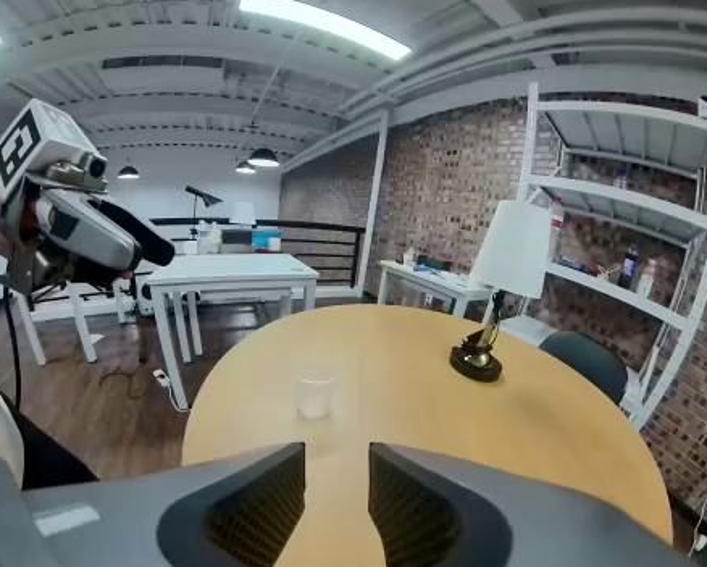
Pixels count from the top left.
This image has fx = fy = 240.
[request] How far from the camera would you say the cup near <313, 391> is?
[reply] 12.4 in
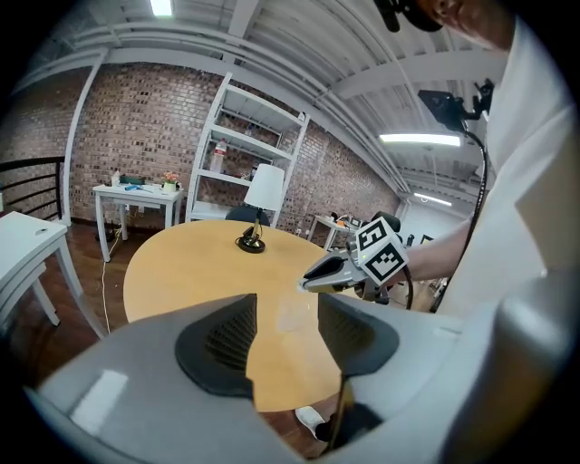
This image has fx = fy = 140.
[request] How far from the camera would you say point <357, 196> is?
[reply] 134.1 in
